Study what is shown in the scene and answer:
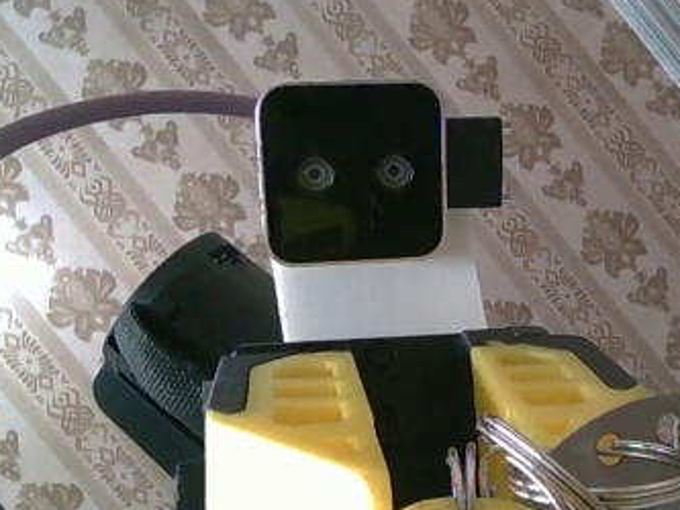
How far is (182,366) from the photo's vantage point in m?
0.254

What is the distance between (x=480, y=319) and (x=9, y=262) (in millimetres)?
665

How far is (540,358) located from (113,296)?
0.659 meters

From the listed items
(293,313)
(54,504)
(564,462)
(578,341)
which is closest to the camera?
(564,462)

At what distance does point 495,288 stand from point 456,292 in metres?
0.587

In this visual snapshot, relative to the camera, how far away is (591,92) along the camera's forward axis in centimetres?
77.2

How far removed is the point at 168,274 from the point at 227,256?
22 mm

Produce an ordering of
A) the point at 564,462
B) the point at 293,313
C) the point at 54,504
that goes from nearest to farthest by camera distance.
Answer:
the point at 564,462
the point at 293,313
the point at 54,504

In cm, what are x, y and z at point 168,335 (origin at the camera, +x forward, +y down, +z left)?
(25.5, 2.5, 5.2)

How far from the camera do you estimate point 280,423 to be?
13.1 centimetres

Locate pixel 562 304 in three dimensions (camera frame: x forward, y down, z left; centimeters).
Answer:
(76.4, 4.9, -21.8)

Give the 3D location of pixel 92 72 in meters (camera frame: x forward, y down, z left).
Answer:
(0.775, -0.170, 0.227)

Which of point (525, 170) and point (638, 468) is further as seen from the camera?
point (525, 170)

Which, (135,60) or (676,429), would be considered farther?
(135,60)

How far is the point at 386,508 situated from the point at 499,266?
682 millimetres

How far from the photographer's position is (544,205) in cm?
76.8

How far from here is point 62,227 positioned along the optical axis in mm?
771

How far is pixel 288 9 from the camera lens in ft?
2.553

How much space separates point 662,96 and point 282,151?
2.269 feet

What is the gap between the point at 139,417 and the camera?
10.82 inches

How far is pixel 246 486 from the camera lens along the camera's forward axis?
0.391 feet

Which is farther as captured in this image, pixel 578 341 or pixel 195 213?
pixel 195 213

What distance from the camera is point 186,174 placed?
0.773 meters
